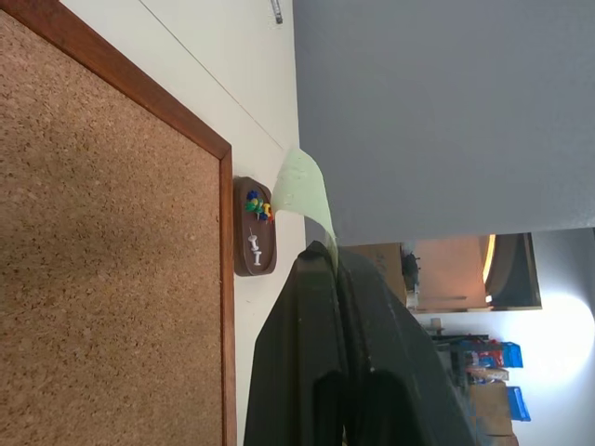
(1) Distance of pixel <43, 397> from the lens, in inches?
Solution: 4.9 inches
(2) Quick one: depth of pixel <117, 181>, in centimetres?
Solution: 16.7 centimetres
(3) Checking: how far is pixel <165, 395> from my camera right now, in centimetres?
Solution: 18.8 centimetres
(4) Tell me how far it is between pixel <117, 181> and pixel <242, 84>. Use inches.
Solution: 9.3 inches
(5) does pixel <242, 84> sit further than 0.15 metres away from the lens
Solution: yes
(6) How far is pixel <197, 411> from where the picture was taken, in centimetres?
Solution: 21.6 centimetres
